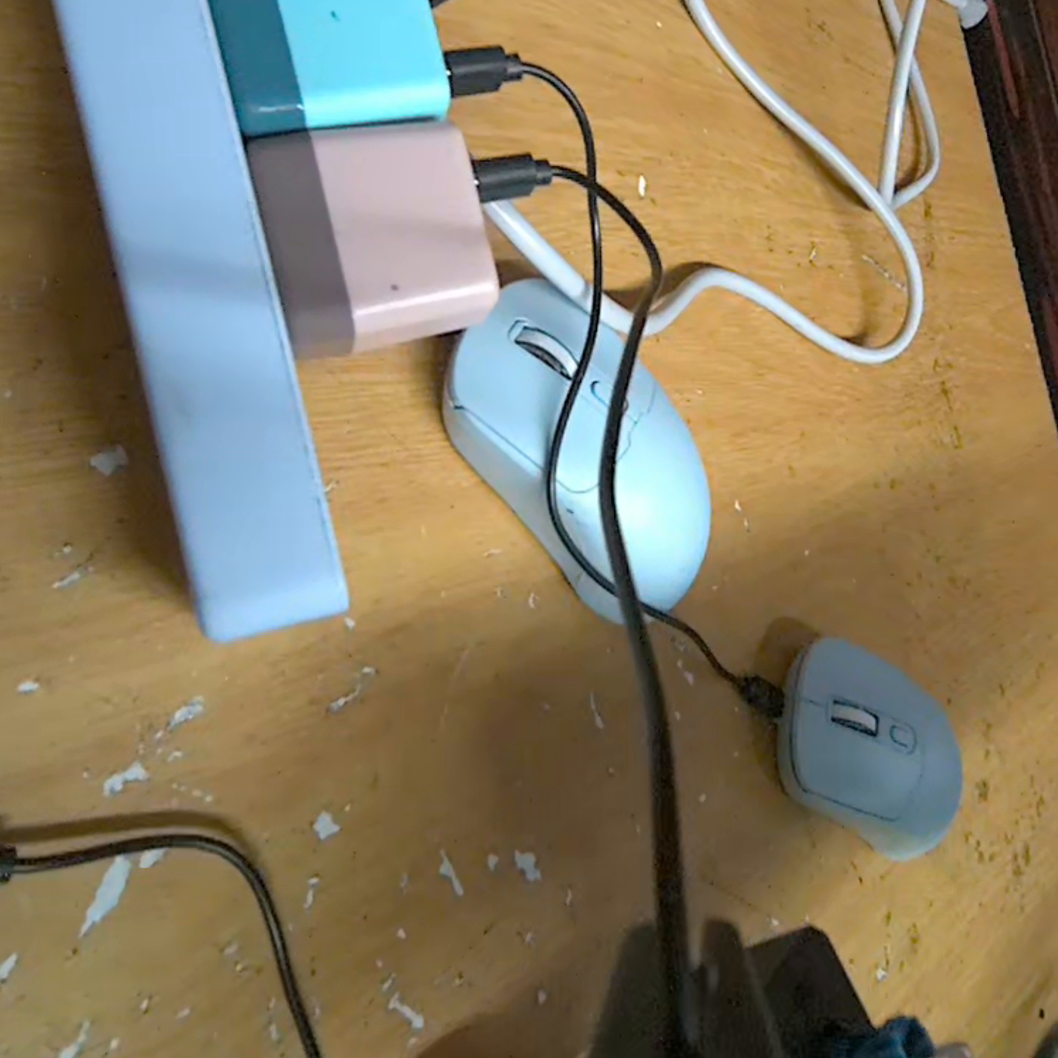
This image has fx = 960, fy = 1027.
Estimate the pink charger at (368, 197)'s real width, not how big it looks in the image.
1: 45 mm 2: 11 mm 3: 22 mm
-> 1
Please report the distance between the lens and the blue mouse at (519, 352).
1: 84 mm 2: 264 mm 3: 149 mm
-> 2
